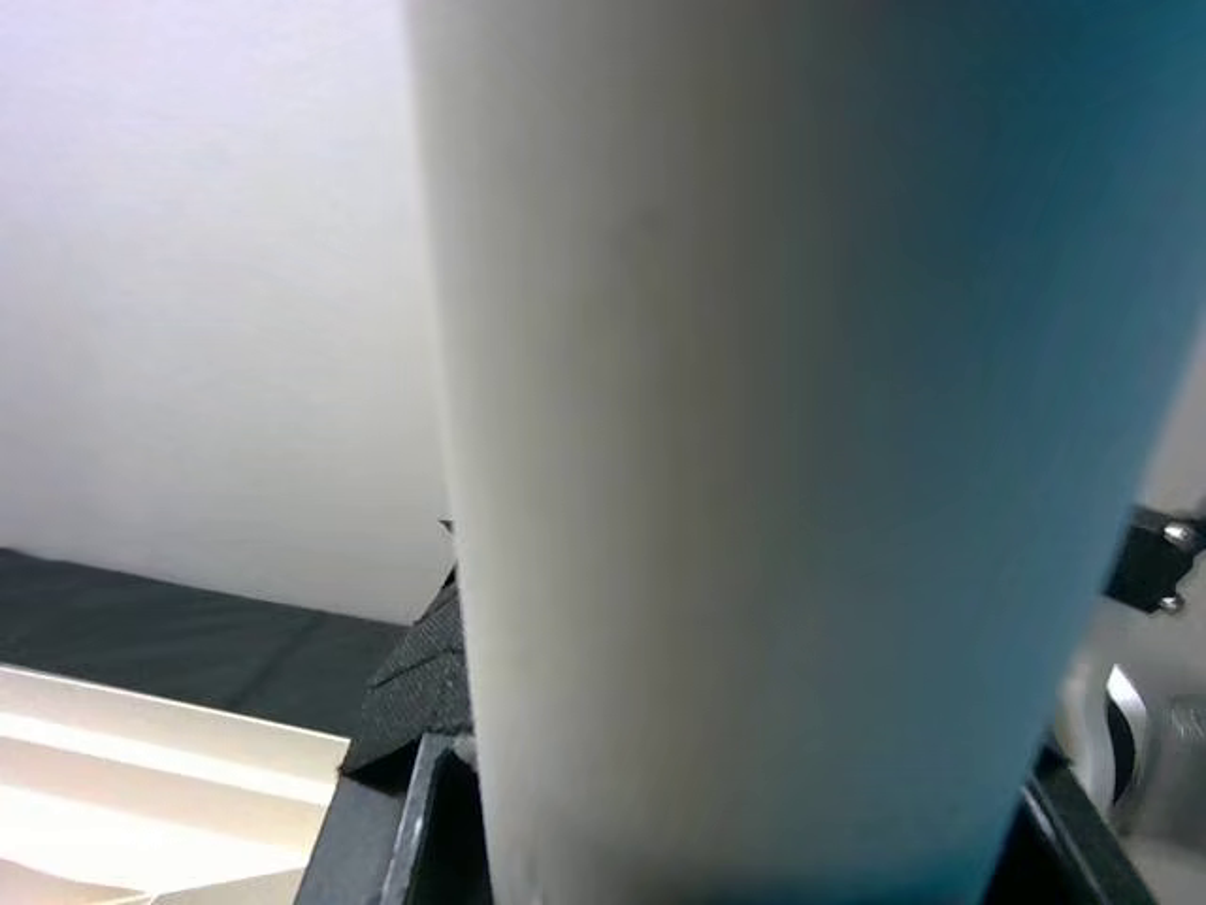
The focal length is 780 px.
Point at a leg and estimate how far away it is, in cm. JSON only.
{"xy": [754, 455], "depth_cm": 4.6}
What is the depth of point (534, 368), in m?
0.049
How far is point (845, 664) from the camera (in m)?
0.051
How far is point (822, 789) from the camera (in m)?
0.055
